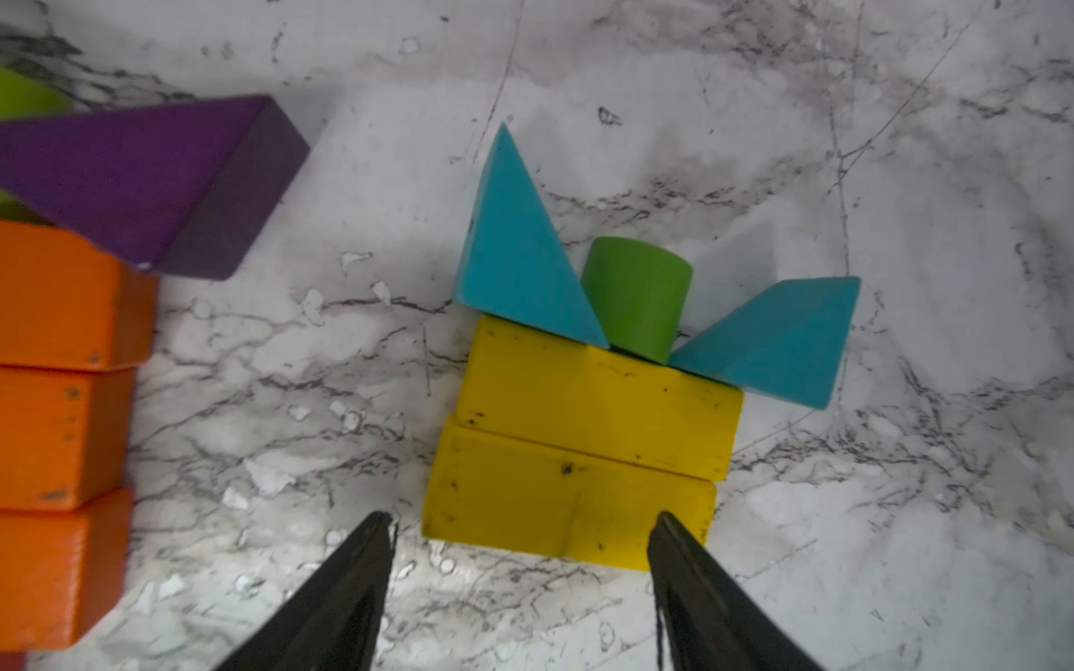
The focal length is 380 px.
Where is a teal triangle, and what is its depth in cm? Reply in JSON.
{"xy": [516, 278], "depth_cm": 9.0}
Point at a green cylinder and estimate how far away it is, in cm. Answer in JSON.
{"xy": [635, 278], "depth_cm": 11.2}
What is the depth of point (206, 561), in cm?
10.2
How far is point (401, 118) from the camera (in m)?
0.11
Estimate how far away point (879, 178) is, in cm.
15.4
